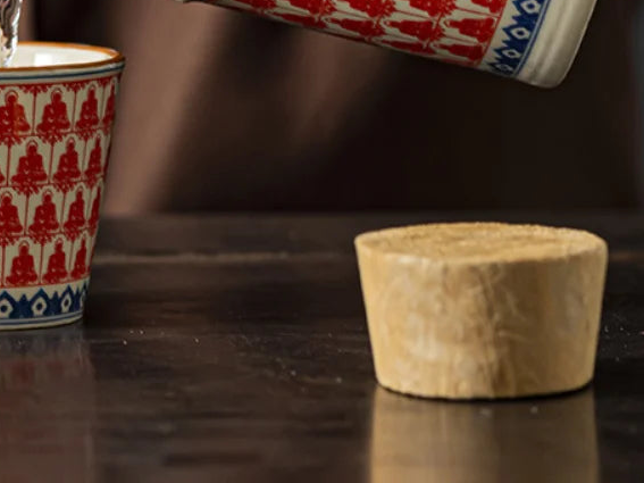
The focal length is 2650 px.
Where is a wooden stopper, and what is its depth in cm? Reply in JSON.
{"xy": [482, 307], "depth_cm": 65.8}
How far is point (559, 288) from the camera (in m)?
0.66
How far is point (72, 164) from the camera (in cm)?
74.7
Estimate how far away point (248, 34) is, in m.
0.98
